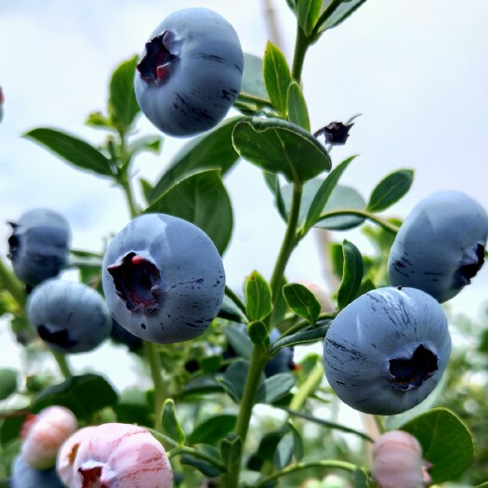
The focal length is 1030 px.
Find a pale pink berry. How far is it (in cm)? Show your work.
Pixel: (114, 458)
Endpoints: (59, 455), (168, 461)
Apparent span = √((168 − 59)² + (461 − 455)²) = 109 px
Real span ≈ 1.4 cm
Distance from the camera = focal length × real span / apparent span = 1030 × 1.4 / 109 = 13.2 cm
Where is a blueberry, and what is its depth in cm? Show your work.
Pixel: (190, 72)
Endpoints: (168, 134), (210, 10)
Apparent span = √((210 − 168)² + (134 − 10)²) = 131 px
Real span ≈ 1.7 cm
Distance from the camera = focal length × real span / apparent span = 1030 × 1.7 / 131 = 13.4 cm
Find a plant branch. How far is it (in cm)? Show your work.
Pixel: (305, 467)
Endpoints: (247, 485), (362, 468)
Apparent span = √((362 − 247)² + (485 − 468)²) = 116 px
Real span ≈ 1.7 cm
Distance from the camera = focal length × real span / apparent span = 1030 × 1.7 / 116 = 15.1 cm
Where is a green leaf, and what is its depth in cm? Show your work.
Pixel: (281, 148)
Endpoints: (234, 130), (330, 167)
Apparent span = √((330 − 234)² + (167 − 130)²) = 103 px
Real span ≈ 1.3 cm
Distance from the camera = focal length × real span / apparent span = 1030 × 1.3 / 103 = 13.0 cm
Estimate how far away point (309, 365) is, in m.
0.199
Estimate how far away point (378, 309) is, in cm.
12.0
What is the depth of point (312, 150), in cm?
13.0
